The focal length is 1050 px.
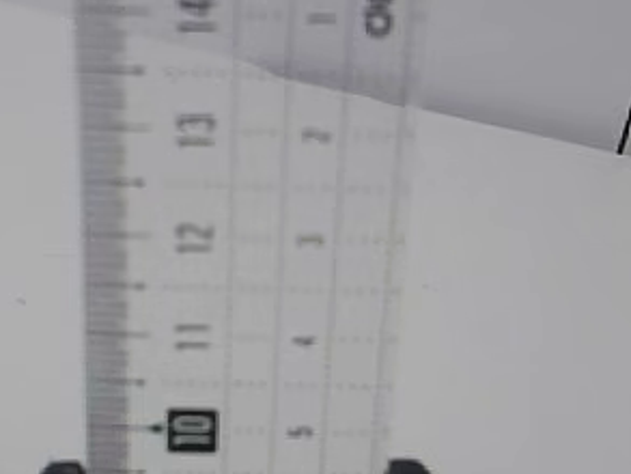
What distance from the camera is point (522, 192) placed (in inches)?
26.16

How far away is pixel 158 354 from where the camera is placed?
0.336 ft

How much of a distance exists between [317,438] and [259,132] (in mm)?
32

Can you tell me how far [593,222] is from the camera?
0.637 metres

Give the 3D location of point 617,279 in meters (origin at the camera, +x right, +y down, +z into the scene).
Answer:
(0.158, 0.022, 0.570)

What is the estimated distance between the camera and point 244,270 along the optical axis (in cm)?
10.0

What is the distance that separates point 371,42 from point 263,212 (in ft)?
0.060

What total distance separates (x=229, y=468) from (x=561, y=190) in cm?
59.5

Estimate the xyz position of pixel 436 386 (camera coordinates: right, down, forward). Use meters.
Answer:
(0.050, 0.063, 0.448)

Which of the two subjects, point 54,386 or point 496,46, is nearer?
point 54,386

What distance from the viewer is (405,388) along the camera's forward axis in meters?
0.442

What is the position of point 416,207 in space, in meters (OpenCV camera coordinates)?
(0.059, -0.017, 0.621)

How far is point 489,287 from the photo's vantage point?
1.776ft

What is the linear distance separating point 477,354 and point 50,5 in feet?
1.845

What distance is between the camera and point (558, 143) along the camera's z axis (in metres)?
0.760

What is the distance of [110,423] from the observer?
0.104m

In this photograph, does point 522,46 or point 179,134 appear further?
point 522,46

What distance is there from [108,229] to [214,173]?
0.011 meters

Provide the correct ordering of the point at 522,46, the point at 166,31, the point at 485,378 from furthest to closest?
1. the point at 522,46
2. the point at 485,378
3. the point at 166,31

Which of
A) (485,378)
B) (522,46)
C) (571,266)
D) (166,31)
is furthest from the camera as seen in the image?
(522,46)

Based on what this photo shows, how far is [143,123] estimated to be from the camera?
0.313ft

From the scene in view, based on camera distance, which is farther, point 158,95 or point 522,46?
point 522,46
